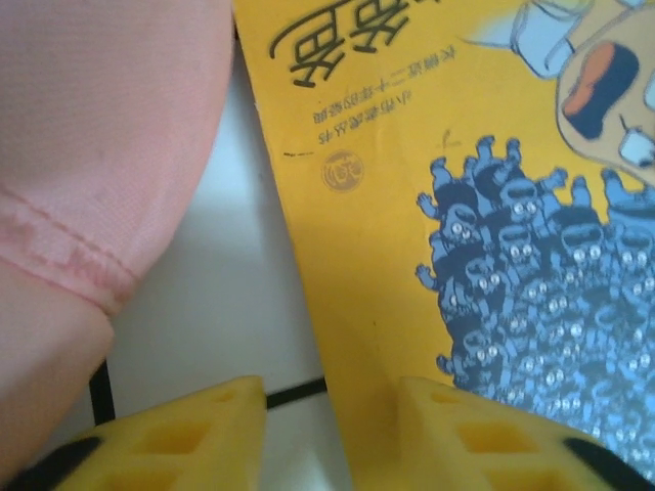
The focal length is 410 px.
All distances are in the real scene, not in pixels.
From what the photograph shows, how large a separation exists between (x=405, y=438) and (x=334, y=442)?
23mm

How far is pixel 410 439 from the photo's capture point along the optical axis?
0.08 m

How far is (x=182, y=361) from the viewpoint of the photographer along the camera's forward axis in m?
0.09

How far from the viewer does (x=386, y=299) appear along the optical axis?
0.10 meters

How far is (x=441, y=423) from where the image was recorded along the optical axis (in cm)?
6.9

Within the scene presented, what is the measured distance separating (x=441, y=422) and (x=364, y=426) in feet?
0.11

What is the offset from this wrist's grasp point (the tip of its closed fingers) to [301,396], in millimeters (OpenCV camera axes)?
(-8, 4, 9)

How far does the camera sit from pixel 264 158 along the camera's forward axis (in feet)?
0.36

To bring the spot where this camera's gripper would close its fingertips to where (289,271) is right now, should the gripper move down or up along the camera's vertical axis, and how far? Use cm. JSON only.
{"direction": "up", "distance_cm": 2.8}

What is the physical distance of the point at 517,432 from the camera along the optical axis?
0.226ft

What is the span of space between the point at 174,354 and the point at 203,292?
1.6 centimetres

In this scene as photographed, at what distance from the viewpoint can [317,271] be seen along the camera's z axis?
0.10 m

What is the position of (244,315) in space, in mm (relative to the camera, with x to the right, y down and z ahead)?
(-20, 17, 100)

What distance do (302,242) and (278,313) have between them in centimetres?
1.9

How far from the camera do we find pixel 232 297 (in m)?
0.10

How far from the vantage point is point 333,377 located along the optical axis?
3.96 inches

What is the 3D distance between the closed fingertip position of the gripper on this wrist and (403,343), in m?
0.02

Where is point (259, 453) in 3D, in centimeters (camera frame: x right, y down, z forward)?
(-1.5, 4.6, 9.1)

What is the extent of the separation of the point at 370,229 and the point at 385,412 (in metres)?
0.04

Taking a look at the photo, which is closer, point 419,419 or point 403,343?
point 419,419

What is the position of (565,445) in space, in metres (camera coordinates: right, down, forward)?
(0.037, 0.031, 0.062)

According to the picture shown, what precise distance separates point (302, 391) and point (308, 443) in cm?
1.3

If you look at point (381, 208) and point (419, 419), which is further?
point (381, 208)

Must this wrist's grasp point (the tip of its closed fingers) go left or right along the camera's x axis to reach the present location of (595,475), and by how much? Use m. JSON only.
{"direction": "right", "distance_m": 0.036}

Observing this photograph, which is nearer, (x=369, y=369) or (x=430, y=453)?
(x=430, y=453)
